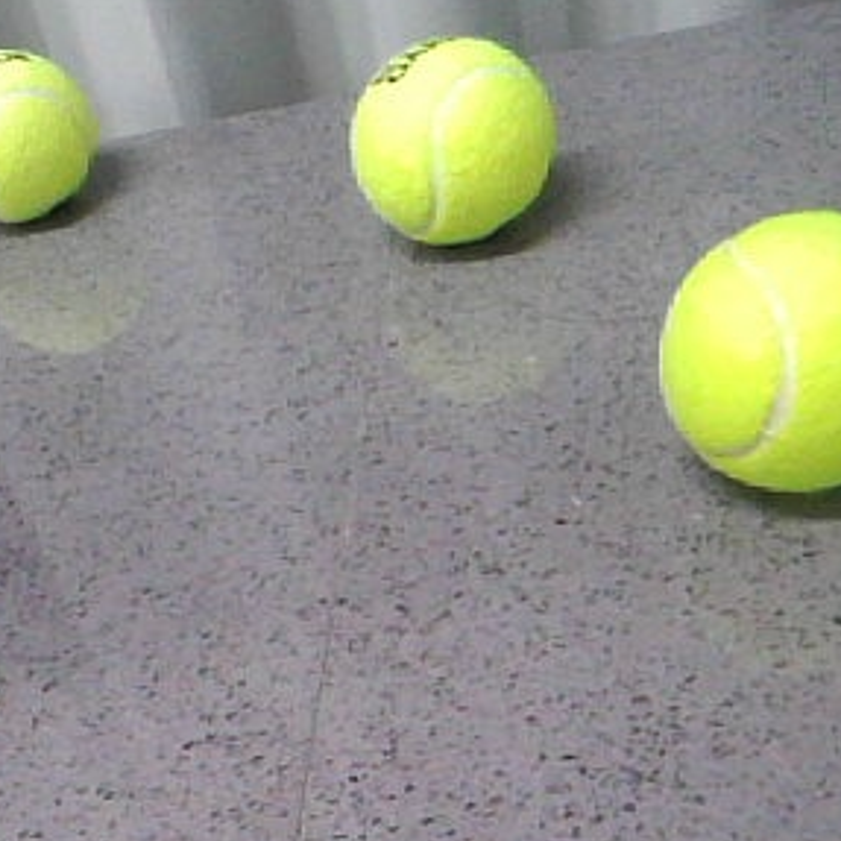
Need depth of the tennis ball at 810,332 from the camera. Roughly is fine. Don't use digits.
Thirty-three centimetres.

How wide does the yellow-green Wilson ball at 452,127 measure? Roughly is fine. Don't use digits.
Six centimetres.

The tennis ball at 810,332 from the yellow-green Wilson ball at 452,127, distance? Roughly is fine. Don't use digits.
Seventeen centimetres.

